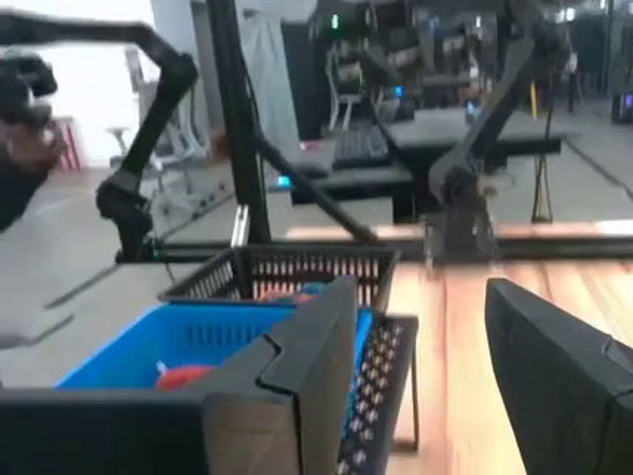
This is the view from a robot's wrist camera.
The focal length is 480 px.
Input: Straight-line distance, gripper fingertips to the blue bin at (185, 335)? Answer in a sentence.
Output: It's 26.3 centimetres.
